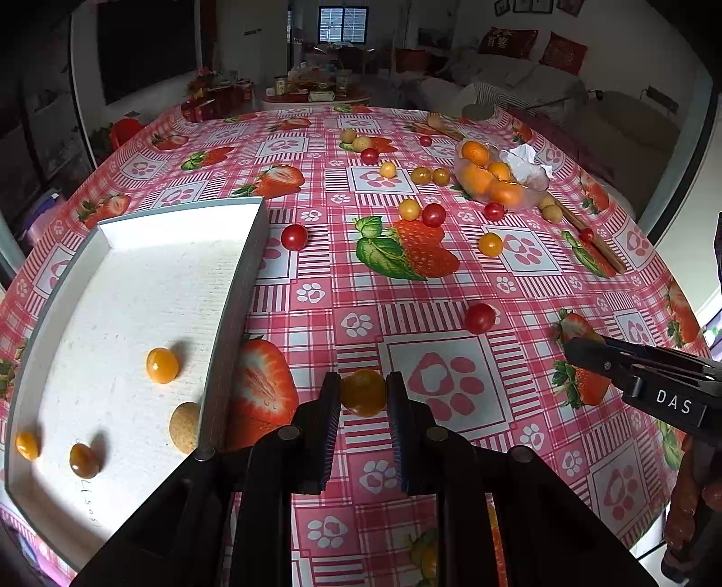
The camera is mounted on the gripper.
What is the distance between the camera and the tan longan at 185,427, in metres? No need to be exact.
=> 0.10 m.
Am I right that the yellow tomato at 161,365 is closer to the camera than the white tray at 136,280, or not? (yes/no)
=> Yes.
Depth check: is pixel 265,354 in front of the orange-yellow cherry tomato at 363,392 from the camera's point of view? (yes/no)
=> No.
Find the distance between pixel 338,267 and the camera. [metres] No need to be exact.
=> 0.21 m.
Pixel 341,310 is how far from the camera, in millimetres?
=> 182 mm.
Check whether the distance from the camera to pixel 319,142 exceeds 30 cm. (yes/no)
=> Yes.
